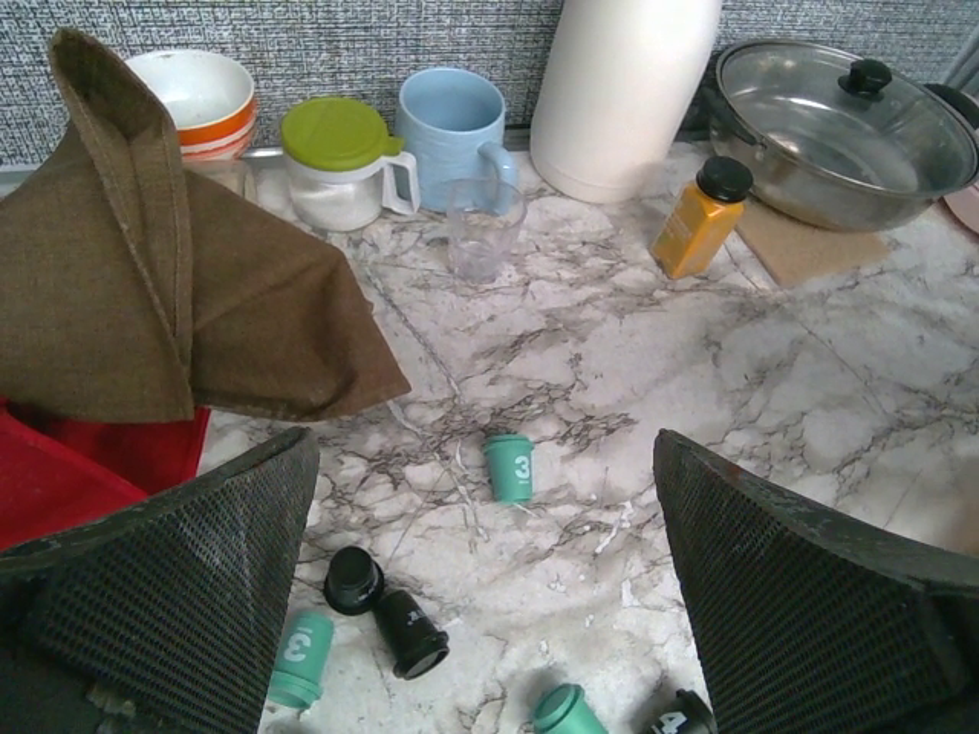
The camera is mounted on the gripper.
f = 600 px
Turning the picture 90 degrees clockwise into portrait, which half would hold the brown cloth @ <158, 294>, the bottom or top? top
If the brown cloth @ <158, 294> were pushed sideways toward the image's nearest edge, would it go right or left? left
